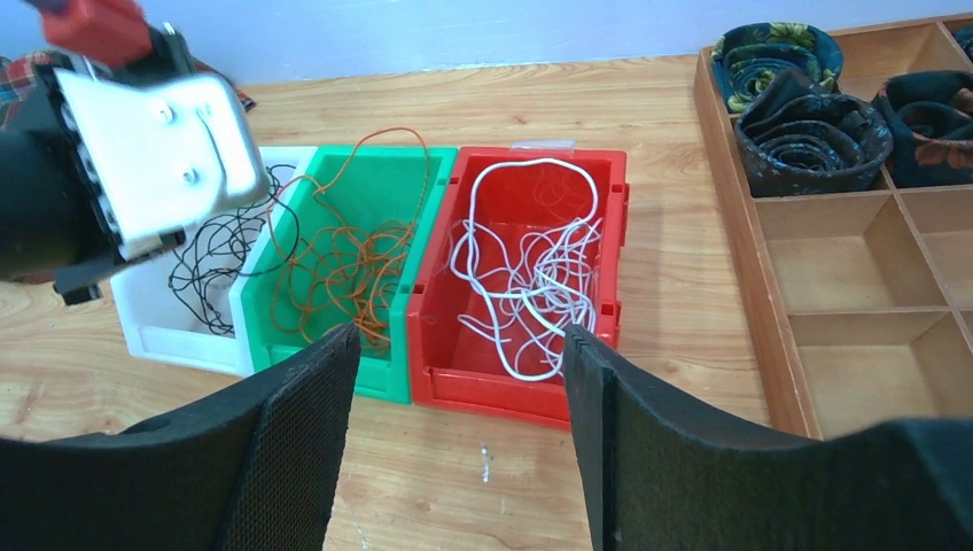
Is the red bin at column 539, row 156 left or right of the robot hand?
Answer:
Right.
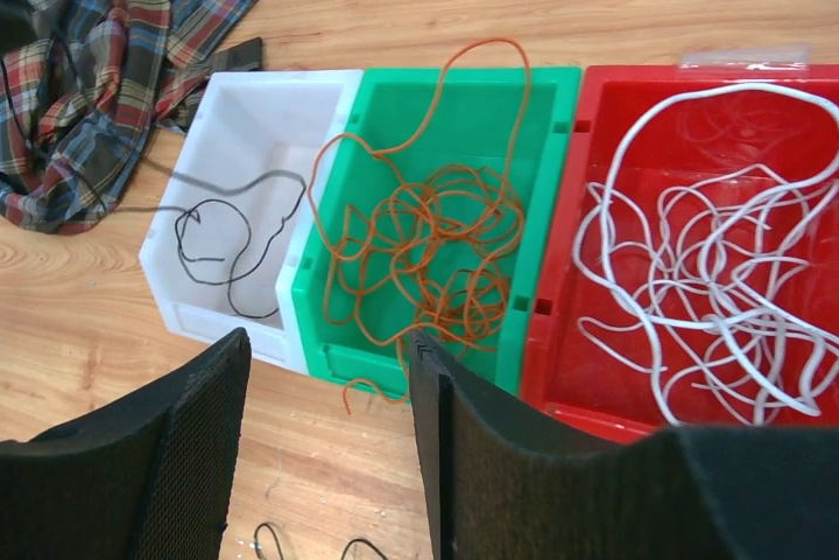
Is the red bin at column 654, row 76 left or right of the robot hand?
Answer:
Right.
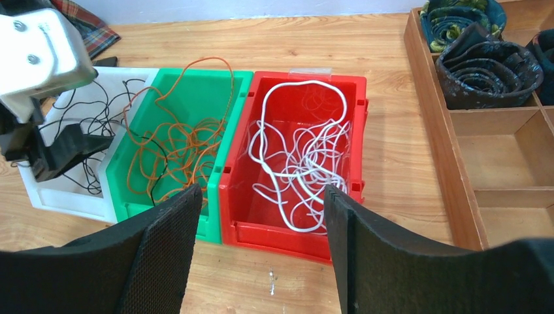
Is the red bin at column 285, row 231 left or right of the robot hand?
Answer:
Right.
